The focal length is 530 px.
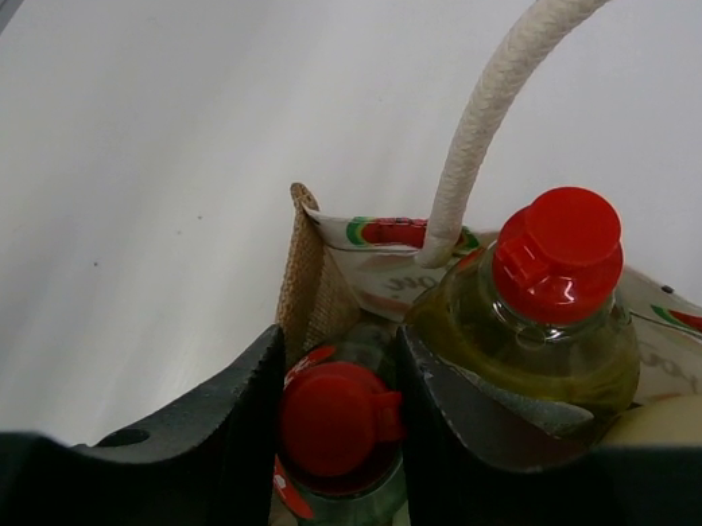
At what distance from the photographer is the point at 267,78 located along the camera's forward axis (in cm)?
41.1

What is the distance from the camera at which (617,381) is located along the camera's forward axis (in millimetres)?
164

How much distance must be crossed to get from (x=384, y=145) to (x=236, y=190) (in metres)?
0.110

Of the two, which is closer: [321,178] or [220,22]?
[321,178]

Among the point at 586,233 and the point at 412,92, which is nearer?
the point at 586,233

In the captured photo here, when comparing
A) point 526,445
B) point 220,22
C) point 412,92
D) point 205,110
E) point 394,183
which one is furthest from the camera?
point 220,22

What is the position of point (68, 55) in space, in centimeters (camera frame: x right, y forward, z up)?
(-24.9, 46.1, 18.3)

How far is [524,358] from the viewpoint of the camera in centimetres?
14.7

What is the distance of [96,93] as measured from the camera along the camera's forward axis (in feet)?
1.438

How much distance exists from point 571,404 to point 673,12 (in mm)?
339

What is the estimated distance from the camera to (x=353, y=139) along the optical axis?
37.8 cm

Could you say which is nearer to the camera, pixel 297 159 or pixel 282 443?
pixel 282 443

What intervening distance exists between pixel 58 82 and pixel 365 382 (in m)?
0.457

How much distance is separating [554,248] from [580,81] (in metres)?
0.298

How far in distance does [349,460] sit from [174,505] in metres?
0.061

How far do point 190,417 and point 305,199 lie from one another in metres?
0.114

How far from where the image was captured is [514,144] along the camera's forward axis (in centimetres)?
35.4

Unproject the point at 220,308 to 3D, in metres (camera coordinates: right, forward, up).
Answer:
(-0.086, 0.348, -0.030)

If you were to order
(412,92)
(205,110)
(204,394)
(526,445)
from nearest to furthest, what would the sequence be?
(526,445)
(204,394)
(412,92)
(205,110)

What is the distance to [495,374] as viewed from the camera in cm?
15.7

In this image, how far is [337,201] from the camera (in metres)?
0.362

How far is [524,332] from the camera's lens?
0.457 ft

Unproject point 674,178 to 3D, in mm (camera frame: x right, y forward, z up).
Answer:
(202, 326, 53)
